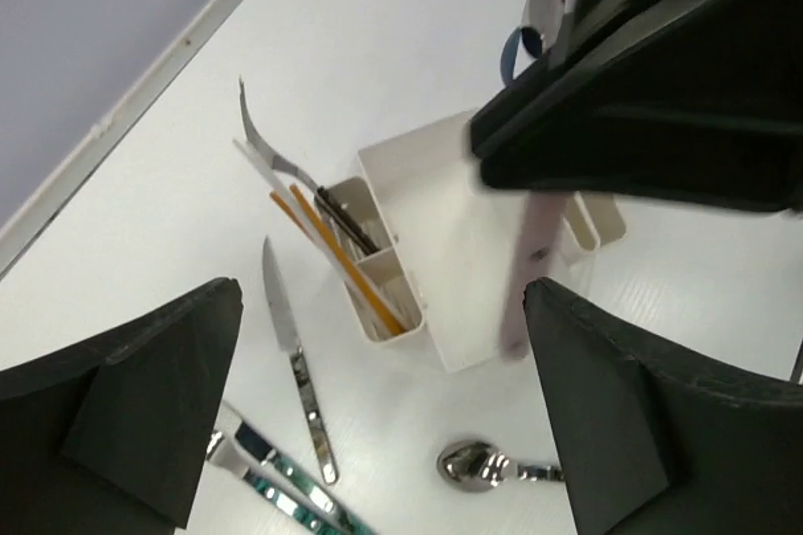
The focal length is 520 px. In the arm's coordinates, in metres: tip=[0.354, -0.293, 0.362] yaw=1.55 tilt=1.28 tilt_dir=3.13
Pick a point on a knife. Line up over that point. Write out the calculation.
Knife: pixel (276, 295)
Spot straight below the gripper: (409, 389)
Gap right in the image ≈ -0.127 m
Gap up in the image ≈ 0.085 m
Image right, in the arm's axes = (cos(yaw), sin(yaw)) = (cos(1.55), sin(1.55)) = (0.021, 1.000)
Image up, in the arm's axes = (-sin(yaw), cos(yaw)) = (-1.000, 0.021)
Move = gap right * image right + gap up * image up = -0.127 * (0.021, 1.000) + 0.085 * (-1.000, 0.021) = (-0.088, -0.125) m
Target = tip + move = (0.354, -0.293) + (-0.088, -0.125) = (0.266, -0.418) m
Distance to move = sqrt((-0.088)^2 + (-0.125)^2) = 0.153 m
Lined up to begin with (within 0.02 m)? 0.153 >= 0.02, so no
